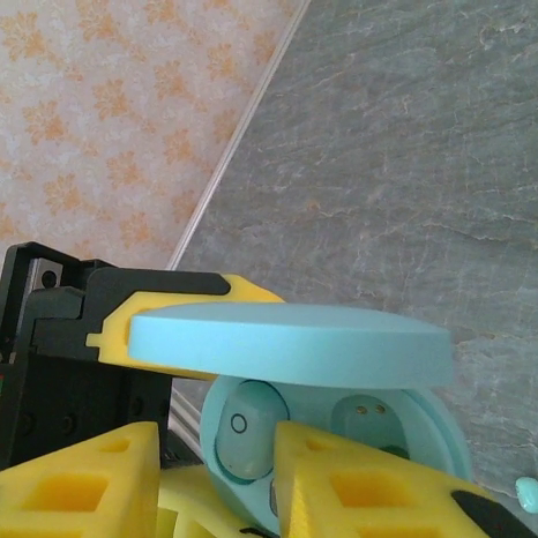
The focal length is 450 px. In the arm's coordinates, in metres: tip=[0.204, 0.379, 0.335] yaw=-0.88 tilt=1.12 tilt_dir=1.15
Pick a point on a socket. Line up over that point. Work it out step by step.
Socket: pixel (365, 417)
Where the gripper would land: (237, 445)
Offset right in the picture ≈ 0.025 m
Offset up in the picture ≈ 0.004 m
Picture right, in the arm's axes = (cos(yaw), sin(yaw)) = (cos(-0.88), sin(-0.88)) = (0.637, -0.771)
Picture up, in the arm's axes = (-sin(yaw), cos(yaw)) = (0.771, 0.637)
Move = offset right × picture right + offset up × picture up = 0.025 × (0.637, -0.771) + 0.004 × (0.771, 0.637) = (0.019, -0.017) m
Target = tip + move = (0.204, 0.379) + (0.019, -0.017) = (0.223, 0.362) m
Length of the move = √(0.019² + (-0.017)²) = 0.025 m
Lined up before moving (within 0.02 m)? 0.025 ≥ 0.02, so no
